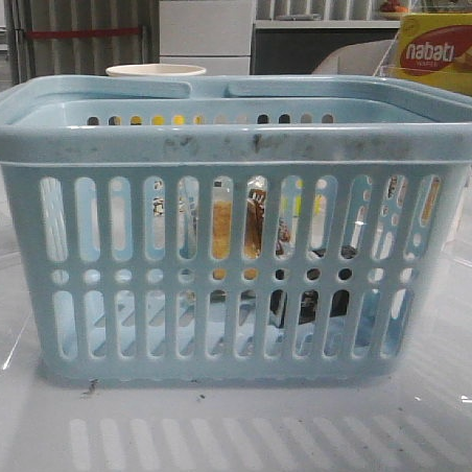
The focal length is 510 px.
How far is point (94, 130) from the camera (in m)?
0.252
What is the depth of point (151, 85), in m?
0.455
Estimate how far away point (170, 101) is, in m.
0.458
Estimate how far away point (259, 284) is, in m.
0.312
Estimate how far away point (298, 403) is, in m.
0.339
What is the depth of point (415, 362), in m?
0.377
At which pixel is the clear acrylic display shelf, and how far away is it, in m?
(468, 66), 0.584 m
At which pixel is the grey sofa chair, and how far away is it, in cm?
(366, 57), 162.5 cm
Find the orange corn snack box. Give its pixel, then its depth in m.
(428, 207), 0.294 m
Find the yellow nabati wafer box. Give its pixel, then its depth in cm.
(462, 50), 58.6 cm
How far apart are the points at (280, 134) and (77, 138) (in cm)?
10.0
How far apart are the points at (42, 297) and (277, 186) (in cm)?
15.8
